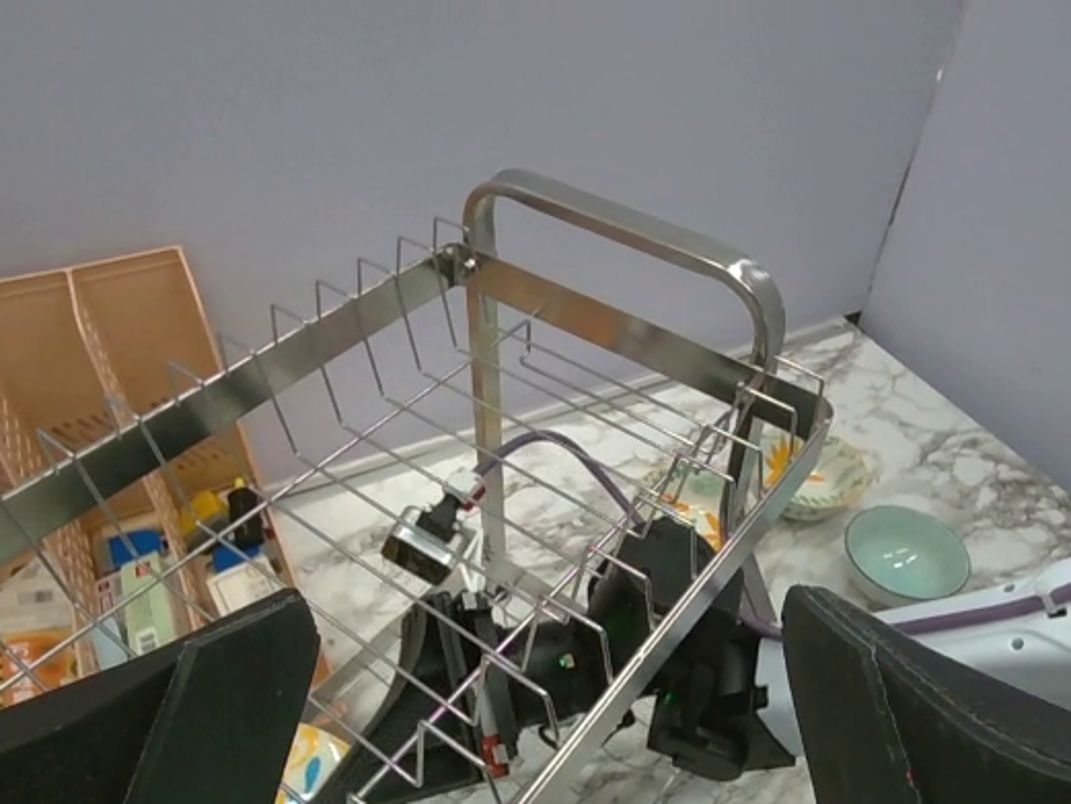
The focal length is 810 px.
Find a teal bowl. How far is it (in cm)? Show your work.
Pixel: (905, 560)
Opposite edges: (847, 556), (967, 556)
Size in pixels = 967 - 847 = 120 px
Actual size ≈ 10.8 cm
Distance from the camera = focal length * actual size / size in pixels = 810 * 10.8 / 120 = 72.9 cm
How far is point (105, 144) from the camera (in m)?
0.583
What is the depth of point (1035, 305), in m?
0.904
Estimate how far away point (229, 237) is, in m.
0.667
